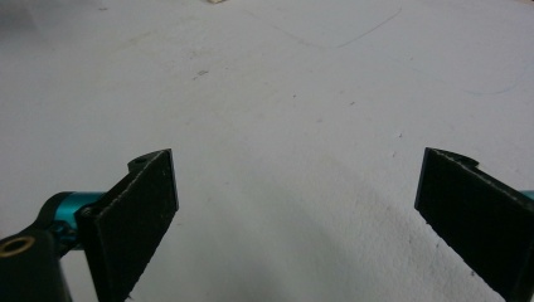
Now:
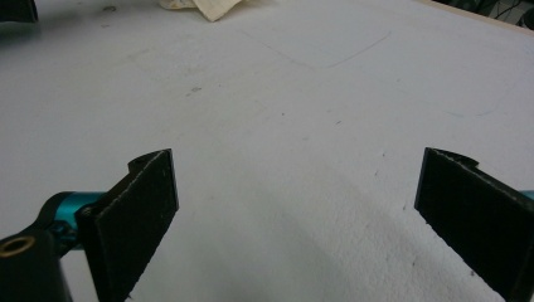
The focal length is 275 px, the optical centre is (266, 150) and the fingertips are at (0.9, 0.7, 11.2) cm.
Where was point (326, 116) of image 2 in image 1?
[339, 97]
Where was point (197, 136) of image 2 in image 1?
[206, 121]
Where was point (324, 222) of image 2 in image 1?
[343, 205]
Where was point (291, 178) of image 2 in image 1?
[307, 161]
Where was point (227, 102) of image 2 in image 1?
[236, 85]
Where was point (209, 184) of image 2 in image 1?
[222, 169]
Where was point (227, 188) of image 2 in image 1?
[241, 173]
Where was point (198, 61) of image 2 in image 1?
[203, 43]
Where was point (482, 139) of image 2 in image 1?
[502, 117]
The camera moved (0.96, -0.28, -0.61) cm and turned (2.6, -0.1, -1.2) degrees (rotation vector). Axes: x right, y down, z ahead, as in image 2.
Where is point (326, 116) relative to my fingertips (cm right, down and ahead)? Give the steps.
Same point in image 1: (339, 97)
Lens distortion: small
Without the rotation = (339, 97) rotated by (-2.6, 0.1, 1.2) degrees = (340, 111)
Shift in x = 340 - 326 = 14 px
Pixels from centre = 340 - 266 = 74 px
Depth = (focal length * move right - pixels from centre * move ahead) / shift = (275 * 0.96 - 74 * (-0.61)) / 14 = (264 - (-45.14)) / 14 = 309.14 / 14 = 22.1 cm
Right of the camera = (x - centre x) * depth / focal length = (326 - 266) * 22.1 / 275 = 4.8 cm
Down from the camera = (y - centre y) * depth / focal length = (116 - 150) * 22.1 / 275 = -2.7 cm
From the fingertips = (right, down, depth) - fingertips = (4.8, -2.7, 22.1) - (0.9, 0.7, 11.2) = (3.9, -3.4, 10.9) cm
Would the fingertips close on that exact spot? no
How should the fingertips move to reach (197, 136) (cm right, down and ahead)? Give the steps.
Same point in image 1: (206, 121)
Lens distortion: small, but there's too little parallax to triangulate reliably
Estimated depth ~ 20.3 cm
Right of the camera = (x - centre x) * depth / focal length = (197 - 266) * 20.3 / 275 = -5.1 cm
Down from the camera = (y - centre y) * depth / focal length = (136 - 150) * 20.3 / 275 = -1.0 cm
From the fingertips = (right, down, depth) - fingertips = (-5.1, -1.0, 20.3) - (0.9, 0.7, 11.2) = (-6.0, -1.7, 9.1) cm
Would the fingertips close on that exact spot? no
